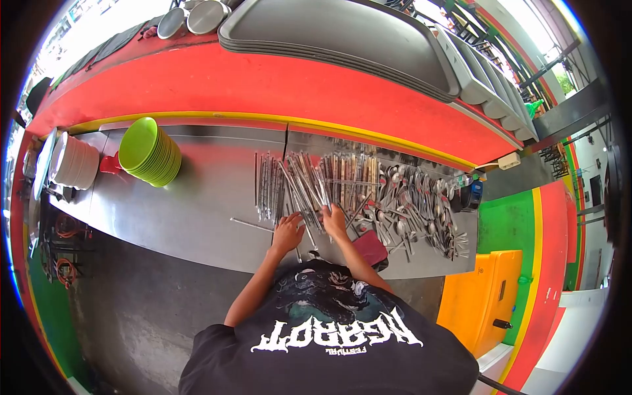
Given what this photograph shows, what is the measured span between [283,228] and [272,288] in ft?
0.590

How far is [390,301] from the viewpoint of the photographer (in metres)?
0.299

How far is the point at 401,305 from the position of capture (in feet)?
0.937

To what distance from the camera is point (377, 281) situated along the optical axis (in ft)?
1.474

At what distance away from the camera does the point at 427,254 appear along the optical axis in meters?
0.732

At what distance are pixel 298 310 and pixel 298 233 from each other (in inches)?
11.80

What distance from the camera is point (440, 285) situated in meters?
1.582

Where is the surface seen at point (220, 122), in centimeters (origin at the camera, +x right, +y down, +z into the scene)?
(-34.1, -27.6, 64.6)

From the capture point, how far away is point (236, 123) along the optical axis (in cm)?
65.4

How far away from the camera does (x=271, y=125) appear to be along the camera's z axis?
26.08 inches

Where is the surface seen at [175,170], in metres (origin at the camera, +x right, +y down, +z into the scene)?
(-0.474, -0.095, 0.568)

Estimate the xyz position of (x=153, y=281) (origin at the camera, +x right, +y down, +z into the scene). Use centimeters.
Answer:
(-134.7, 69.9, 117.8)

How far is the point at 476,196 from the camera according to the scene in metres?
0.750

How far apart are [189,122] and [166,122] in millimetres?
121

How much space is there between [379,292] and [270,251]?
0.981 feet

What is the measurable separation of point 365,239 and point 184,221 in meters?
0.644

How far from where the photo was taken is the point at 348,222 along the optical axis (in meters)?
0.688

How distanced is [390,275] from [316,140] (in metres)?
0.590
